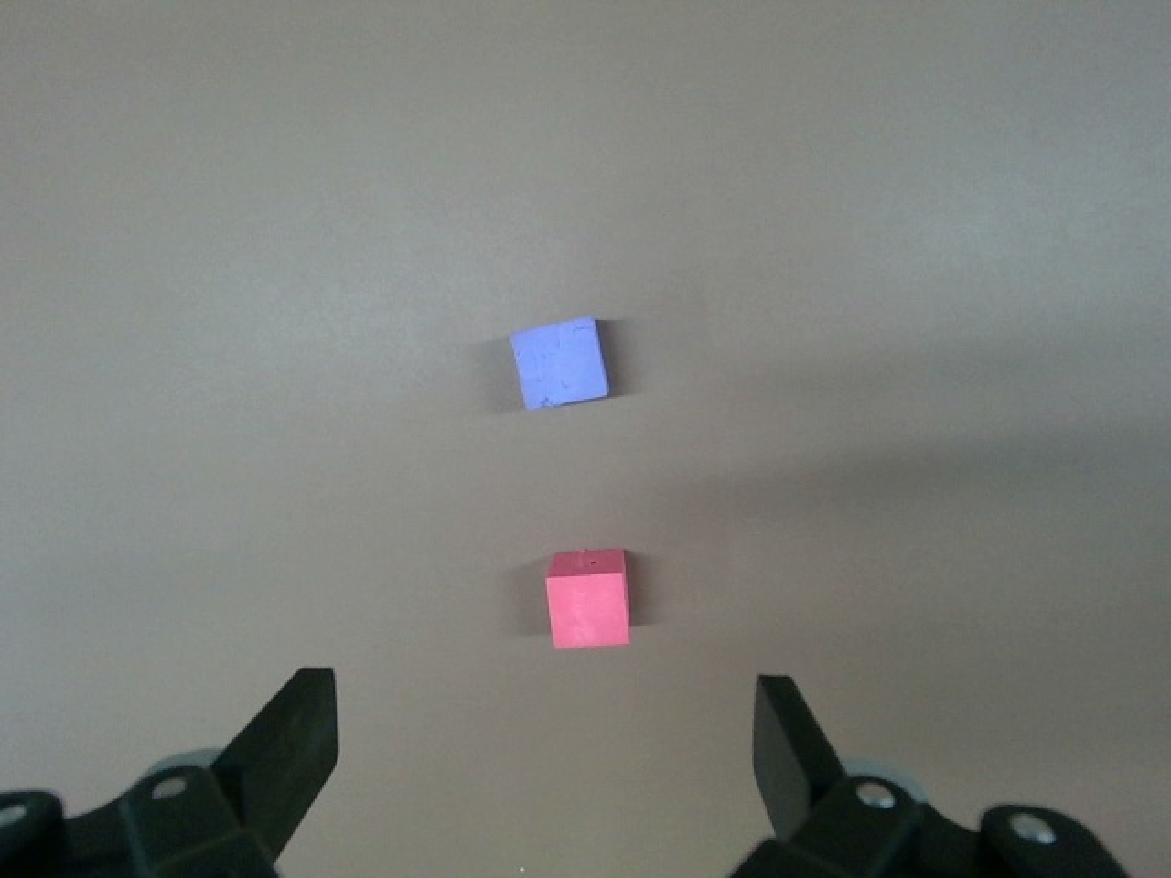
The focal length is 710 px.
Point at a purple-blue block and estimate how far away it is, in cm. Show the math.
Location: (558, 355)
Opposite edges: (517, 372), (600, 356)
Size in pixels = sqrt((600 - 517)^2 + (372 - 356)^2) = 85 px
True size ≈ 6.2 cm
Depth = focal length * true size / size in pixels = 710 * 6.2 / 85 = 51.8 cm
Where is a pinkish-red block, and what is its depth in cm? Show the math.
Location: (588, 580)
Opposite edges: (585, 550), (590, 645)
Size in pixels = sqrt((590 - 585)^2 + (645 - 550)^2) = 95 px
True size ≈ 7.7 cm
Depth = focal length * true size / size in pixels = 710 * 7.7 / 95 = 57.5 cm
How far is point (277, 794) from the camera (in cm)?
12.3
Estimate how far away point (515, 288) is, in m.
0.57
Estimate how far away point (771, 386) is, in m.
0.58
